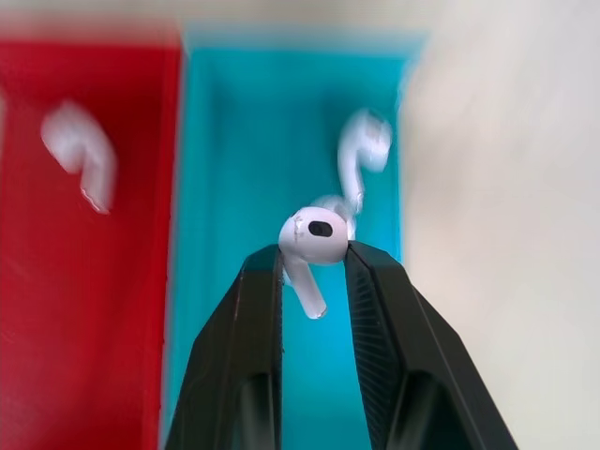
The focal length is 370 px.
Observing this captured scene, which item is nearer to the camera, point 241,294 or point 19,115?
point 241,294

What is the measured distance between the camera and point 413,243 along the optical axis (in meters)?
0.20

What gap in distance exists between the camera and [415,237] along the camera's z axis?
20.6 cm

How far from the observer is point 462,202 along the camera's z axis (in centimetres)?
21.0

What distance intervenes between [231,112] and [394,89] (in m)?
0.09

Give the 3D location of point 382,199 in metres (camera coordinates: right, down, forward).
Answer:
(0.048, -0.014, 0.201)

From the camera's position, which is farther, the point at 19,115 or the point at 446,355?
the point at 19,115

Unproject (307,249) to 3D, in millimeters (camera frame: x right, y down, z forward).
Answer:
(3, 6, 97)

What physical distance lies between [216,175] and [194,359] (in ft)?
0.50

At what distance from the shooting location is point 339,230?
0.319 feet

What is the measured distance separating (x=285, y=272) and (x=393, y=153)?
12.5cm

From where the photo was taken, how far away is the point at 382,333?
6.5 centimetres

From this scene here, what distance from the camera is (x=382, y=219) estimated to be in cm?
20.0

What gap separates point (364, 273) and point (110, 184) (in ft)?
0.59

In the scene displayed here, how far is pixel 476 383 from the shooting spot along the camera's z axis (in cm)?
6.0

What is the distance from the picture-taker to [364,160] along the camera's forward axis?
20.1 cm

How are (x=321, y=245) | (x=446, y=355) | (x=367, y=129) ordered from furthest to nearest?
(x=367, y=129)
(x=321, y=245)
(x=446, y=355)

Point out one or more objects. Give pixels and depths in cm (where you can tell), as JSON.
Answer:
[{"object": "earbud", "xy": [311, 246], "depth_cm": 9.6}, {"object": "tray", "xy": [235, 141]}]
